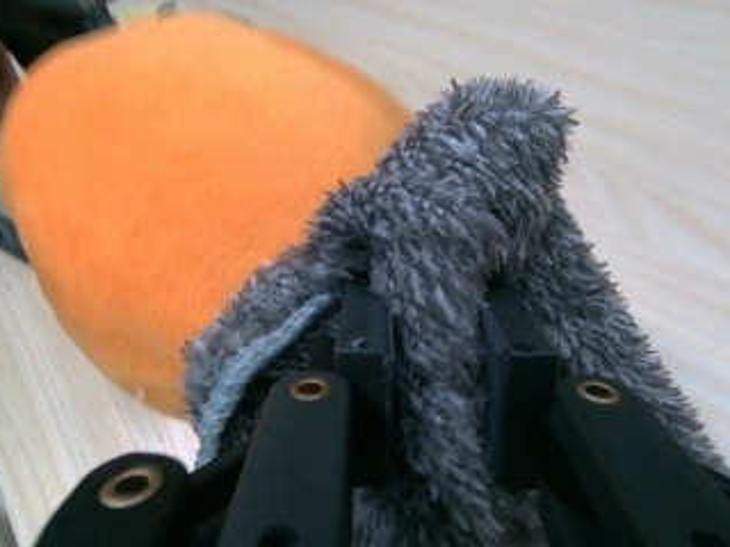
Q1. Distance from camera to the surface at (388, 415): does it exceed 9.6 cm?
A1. no

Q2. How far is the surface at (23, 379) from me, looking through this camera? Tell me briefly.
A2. The surface at (23, 379) sits about 20.7 cm away.

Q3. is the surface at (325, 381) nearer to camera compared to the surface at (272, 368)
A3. yes

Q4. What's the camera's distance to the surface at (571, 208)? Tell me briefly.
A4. It's about 19.5 cm away.

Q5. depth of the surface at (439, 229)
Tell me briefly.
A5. 8.1 cm from the camera.

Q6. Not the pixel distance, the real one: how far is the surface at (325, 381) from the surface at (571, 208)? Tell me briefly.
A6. They're about 15.9 cm apart.

